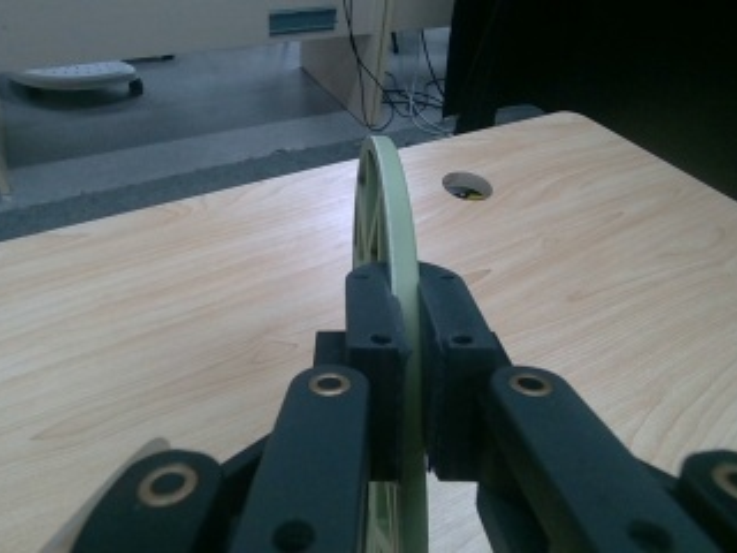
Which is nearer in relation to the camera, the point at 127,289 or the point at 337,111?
the point at 127,289

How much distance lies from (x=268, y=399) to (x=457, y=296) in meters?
0.228

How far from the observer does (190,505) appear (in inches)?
2.08

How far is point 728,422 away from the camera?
0.325m

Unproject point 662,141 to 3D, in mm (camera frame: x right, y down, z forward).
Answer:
(642, -295, 1115)

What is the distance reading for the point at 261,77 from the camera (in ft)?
6.453

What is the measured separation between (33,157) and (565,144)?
57.97 inches

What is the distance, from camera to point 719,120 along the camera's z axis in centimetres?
99.4

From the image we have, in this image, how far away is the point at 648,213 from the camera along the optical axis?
19.32 inches

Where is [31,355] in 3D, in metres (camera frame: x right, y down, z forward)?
(-0.209, 0.049, 0.300)

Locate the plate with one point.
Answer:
(388, 208)

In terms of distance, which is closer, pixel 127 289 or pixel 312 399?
pixel 312 399

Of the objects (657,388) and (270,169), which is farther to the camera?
(270,169)

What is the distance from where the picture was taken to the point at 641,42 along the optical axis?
1110 millimetres

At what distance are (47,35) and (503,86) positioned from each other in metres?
1.210

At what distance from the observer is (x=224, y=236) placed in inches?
15.73

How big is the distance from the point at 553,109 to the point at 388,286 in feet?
4.886

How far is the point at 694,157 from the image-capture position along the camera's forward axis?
3.461 ft
